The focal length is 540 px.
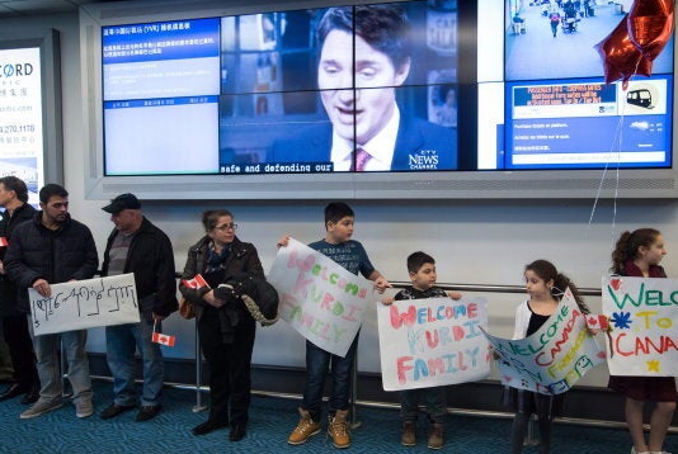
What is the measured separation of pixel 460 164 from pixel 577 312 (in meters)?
1.25

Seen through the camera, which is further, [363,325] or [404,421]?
[363,325]

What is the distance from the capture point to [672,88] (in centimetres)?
306

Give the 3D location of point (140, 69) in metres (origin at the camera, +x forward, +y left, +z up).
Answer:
(4.03, 1.45, 1.16)

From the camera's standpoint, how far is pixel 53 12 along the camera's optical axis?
449 cm

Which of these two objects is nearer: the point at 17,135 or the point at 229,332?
the point at 229,332

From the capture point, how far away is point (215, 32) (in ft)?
12.6

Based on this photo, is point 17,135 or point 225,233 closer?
point 225,233

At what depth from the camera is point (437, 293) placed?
3092 mm

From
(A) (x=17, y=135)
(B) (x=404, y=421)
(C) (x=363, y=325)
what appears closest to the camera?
(B) (x=404, y=421)

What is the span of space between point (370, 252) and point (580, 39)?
6.22ft

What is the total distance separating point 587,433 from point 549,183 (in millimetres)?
1544

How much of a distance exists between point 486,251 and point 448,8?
159 centimetres

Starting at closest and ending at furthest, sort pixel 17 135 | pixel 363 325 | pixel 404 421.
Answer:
pixel 404 421
pixel 363 325
pixel 17 135

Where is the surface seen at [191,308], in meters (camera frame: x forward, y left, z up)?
(3.33, 0.89, -0.49)

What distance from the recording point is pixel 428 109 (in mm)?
3463

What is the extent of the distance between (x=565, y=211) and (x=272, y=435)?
2.30 m

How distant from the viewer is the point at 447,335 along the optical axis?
3031 mm

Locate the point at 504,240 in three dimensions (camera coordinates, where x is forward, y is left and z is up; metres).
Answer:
(3.55, -1.09, -0.09)

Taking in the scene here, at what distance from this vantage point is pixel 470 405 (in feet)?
11.8

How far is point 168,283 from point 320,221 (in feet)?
3.62

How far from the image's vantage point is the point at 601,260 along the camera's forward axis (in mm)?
3402

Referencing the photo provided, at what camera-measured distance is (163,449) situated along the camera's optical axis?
10.2 ft
